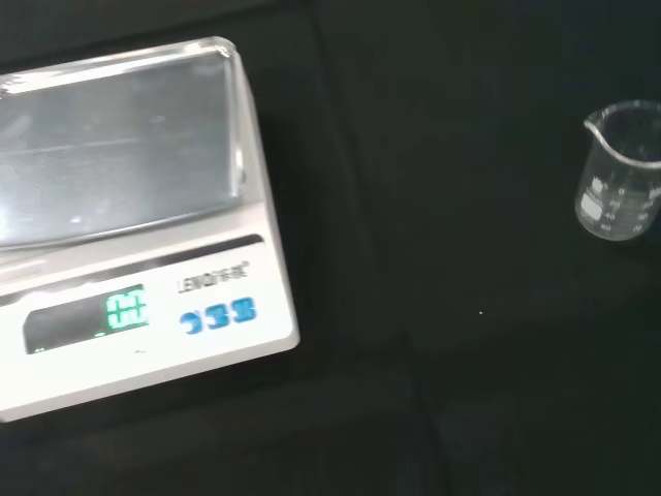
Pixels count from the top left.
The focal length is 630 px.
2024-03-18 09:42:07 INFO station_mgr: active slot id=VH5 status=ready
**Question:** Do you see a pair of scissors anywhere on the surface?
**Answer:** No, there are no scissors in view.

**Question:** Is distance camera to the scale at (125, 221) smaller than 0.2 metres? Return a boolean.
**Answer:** false

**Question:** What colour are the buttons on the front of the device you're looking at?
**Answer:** The buttons are blue.

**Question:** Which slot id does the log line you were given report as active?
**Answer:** VH5

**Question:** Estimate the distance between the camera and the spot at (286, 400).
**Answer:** It's about 0.373 metres away.

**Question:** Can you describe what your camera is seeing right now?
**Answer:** A digital scale with a metal pan and a lit display sits on the left of a dark surface, with a glass beaker over on the right.

